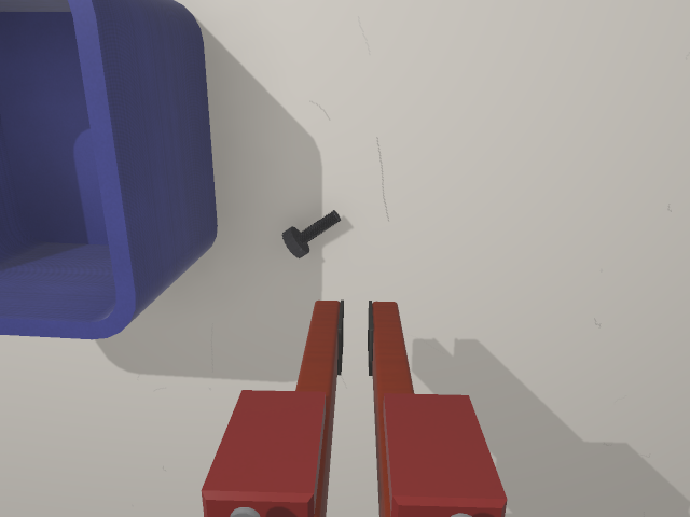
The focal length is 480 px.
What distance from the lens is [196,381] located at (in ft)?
0.85

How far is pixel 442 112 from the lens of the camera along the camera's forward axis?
0.20 metres

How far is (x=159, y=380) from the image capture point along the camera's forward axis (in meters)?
0.26

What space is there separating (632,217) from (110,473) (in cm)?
31.3

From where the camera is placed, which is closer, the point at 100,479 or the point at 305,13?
the point at 305,13

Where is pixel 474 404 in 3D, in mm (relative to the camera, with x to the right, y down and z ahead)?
(68, 76, 251)

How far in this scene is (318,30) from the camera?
197 millimetres

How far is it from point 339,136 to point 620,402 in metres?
0.19

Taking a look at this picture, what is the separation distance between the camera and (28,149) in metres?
0.22

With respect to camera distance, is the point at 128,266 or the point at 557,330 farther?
the point at 557,330

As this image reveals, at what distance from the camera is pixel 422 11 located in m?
0.19

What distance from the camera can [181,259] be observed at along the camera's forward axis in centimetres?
18.8

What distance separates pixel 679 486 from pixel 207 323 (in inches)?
10.51

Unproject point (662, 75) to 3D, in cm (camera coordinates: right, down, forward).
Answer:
(12.8, -7.3, 19.3)

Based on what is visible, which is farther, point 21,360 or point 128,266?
point 21,360

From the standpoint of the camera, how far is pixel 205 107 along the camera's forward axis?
0.21m

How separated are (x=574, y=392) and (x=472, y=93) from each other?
0.16m
